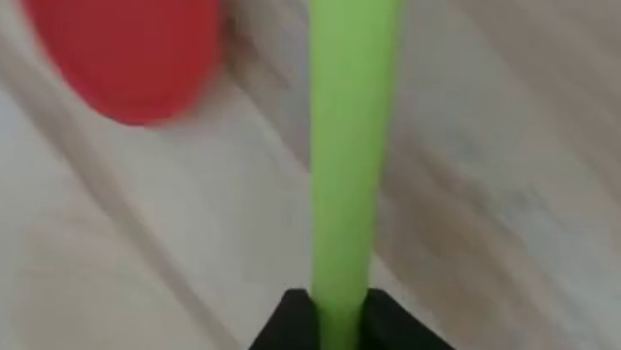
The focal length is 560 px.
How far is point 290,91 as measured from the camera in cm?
11.9

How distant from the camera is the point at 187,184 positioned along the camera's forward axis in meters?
0.127

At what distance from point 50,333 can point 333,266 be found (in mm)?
92

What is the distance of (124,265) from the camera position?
5.29 inches

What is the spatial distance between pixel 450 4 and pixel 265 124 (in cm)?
4.4

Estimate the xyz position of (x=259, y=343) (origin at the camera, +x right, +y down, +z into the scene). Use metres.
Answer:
(-0.007, 0.025, 0.079)

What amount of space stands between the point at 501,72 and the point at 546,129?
0.046 ft

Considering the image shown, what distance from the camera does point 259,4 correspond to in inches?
4.63

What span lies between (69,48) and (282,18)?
4.4cm

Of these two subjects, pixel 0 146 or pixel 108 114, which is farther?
pixel 0 146

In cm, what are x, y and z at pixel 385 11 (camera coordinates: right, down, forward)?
(1.1, -2.5, 8.8)

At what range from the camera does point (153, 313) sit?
0.135 meters

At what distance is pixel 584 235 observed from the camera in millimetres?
112

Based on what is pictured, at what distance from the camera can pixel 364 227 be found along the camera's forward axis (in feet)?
0.308

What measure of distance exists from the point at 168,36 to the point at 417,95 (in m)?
0.051

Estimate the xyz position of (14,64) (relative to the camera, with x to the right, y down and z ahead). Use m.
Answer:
(-0.071, -0.026, 0.131)

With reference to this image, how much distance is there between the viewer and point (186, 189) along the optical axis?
128 millimetres

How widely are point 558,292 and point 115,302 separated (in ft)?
0.338

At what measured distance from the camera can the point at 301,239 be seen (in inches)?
4.90

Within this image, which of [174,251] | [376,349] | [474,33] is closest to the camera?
[376,349]

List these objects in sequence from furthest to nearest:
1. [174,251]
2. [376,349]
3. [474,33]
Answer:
[174,251] > [474,33] > [376,349]
